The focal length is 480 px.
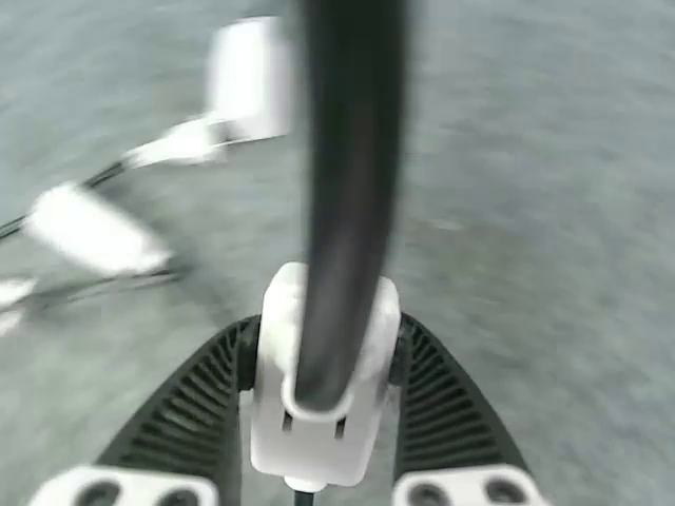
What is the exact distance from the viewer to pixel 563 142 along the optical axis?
0.808 feet

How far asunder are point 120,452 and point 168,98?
20.9 cm

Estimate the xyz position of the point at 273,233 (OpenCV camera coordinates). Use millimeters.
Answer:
(-30, -7, 238)

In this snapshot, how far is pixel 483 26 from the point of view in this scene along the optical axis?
0.262 m

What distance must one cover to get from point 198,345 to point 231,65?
141 mm

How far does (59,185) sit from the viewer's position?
0.805 ft

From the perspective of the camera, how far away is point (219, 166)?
0.245 m

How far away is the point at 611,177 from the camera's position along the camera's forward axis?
24.2 cm

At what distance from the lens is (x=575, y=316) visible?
23.2 cm

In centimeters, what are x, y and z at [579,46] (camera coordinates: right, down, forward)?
(13.2, -10.8, 25.8)

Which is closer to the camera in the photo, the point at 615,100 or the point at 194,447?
the point at 194,447

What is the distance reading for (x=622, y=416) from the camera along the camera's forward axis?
0.223 metres

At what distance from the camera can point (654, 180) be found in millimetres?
241

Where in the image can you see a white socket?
(315, 423)

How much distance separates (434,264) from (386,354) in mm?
126

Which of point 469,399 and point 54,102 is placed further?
point 54,102

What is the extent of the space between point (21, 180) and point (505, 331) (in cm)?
25.4
